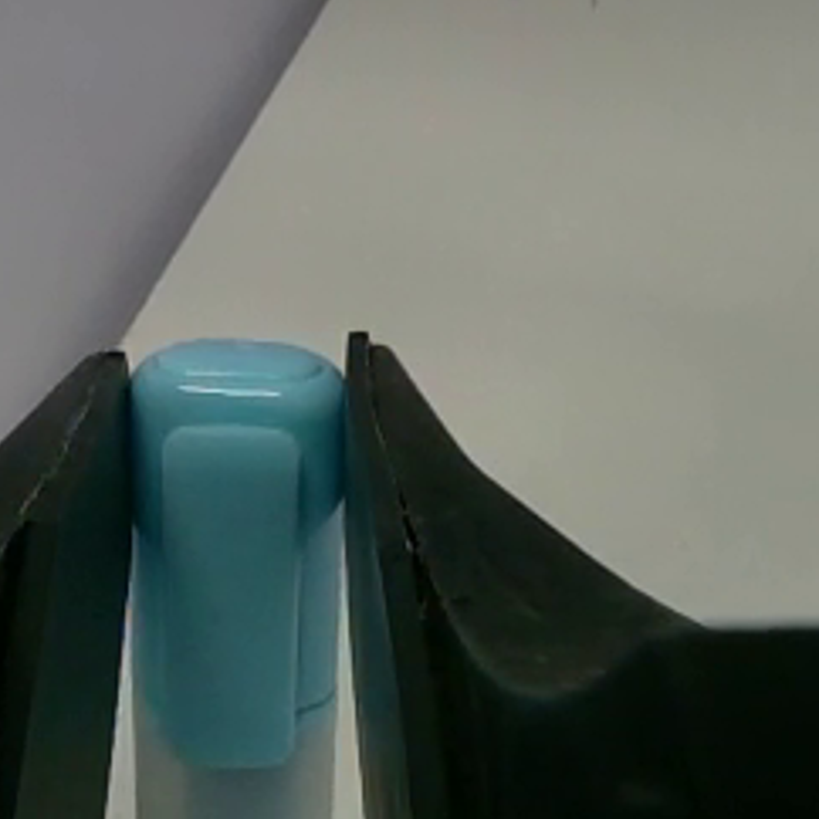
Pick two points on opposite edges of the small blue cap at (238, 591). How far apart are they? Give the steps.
True span ~ 4.7 cm
Opposite edges: (238, 343), (238, 766)
Span in the image = 766 - 343 = 423 px
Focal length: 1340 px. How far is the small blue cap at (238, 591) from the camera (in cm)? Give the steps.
Distance from the camera = focal length * true span / span in the image = 1340 * 4.7 / 423 = 14.9 cm
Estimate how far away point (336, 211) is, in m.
0.64
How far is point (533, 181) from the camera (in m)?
0.57
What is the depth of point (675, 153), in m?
0.53
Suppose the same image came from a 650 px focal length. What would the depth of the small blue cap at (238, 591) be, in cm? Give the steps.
Distance from the camera = focal length * true span / span in the image = 650 * 4.7 / 423 = 7.2 cm
